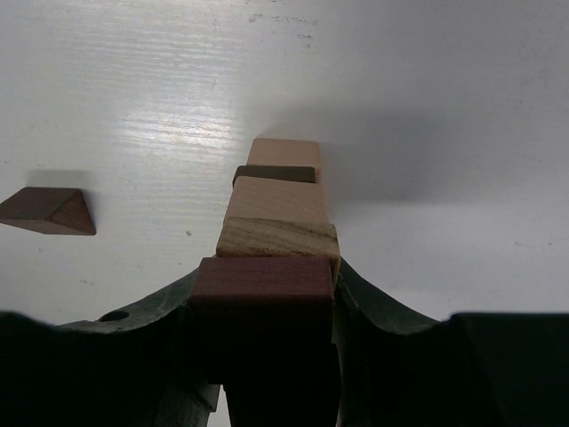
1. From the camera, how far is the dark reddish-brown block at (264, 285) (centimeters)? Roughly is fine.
about 8cm
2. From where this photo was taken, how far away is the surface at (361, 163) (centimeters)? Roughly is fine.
about 17cm
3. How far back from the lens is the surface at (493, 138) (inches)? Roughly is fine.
about 6in
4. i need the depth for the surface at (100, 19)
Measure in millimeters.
about 135mm
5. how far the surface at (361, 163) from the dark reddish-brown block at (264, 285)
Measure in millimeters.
about 103mm
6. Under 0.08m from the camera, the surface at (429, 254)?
no
